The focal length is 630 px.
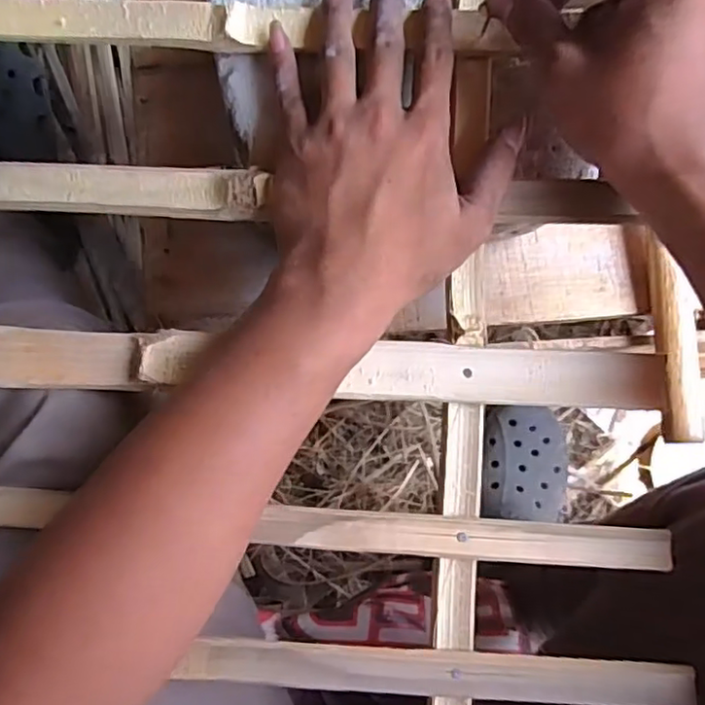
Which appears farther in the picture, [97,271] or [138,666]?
[97,271]

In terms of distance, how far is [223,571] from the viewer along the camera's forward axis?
0.889ft

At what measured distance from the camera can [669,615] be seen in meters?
0.345

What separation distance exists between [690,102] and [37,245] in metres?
0.494

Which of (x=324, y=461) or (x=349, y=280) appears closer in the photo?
(x=349, y=280)

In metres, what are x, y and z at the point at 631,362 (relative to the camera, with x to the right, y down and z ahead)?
(0.134, 0.006, 0.328)

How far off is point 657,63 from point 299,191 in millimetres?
156

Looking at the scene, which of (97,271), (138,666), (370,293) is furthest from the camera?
(97,271)

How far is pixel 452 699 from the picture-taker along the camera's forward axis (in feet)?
1.026

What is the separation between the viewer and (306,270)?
11.53 inches

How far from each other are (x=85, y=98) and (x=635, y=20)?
2.120 ft

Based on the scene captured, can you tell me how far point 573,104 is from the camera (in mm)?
294

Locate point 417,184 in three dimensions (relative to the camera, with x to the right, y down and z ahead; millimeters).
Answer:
(27, -79, 305)

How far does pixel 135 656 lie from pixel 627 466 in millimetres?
678

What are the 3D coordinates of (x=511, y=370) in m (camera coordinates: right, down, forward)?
(0.077, 0.010, 0.330)

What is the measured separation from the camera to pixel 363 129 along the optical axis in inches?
11.93

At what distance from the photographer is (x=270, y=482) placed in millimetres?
283

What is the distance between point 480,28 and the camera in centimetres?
34.2

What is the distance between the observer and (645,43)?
0.273 m

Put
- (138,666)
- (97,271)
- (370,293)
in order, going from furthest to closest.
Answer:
(97,271)
(370,293)
(138,666)

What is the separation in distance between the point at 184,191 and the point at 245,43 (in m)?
0.085

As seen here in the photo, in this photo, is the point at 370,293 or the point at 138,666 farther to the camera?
the point at 370,293

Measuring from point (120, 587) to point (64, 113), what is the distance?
0.663m
